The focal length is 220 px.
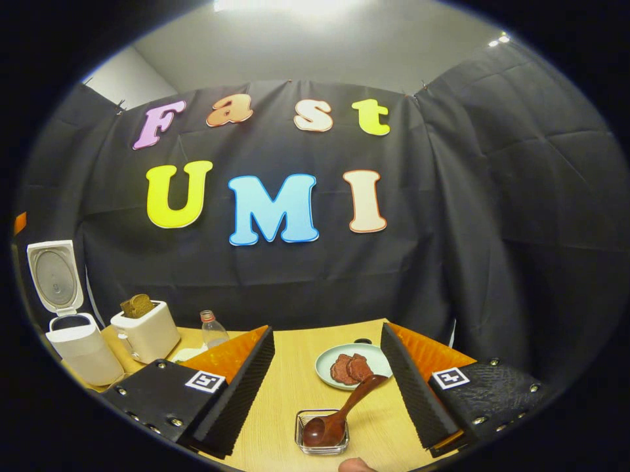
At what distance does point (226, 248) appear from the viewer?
74.6 cm

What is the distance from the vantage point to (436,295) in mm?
718

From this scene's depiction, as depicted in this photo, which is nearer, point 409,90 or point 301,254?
point 301,254

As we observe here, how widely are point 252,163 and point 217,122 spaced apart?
32.7 cm

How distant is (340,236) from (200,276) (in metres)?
0.580

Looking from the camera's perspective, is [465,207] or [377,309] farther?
[377,309]

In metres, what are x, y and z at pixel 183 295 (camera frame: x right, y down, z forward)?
(-0.538, 0.272, 0.704)

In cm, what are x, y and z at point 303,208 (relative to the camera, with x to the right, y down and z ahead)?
(-4.4, -11.9, 78.9)

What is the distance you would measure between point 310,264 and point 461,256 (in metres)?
0.580

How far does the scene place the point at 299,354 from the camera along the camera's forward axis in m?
0.509

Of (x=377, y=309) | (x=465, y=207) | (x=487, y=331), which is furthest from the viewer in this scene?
(x=377, y=309)

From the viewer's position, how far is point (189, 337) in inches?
21.93

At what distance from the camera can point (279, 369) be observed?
43.4cm

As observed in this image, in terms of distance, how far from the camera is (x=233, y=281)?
2.436 feet

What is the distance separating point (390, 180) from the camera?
2.733ft

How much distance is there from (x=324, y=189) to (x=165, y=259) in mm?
726

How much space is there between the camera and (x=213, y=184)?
2.450 feet

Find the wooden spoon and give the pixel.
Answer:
(328, 429)
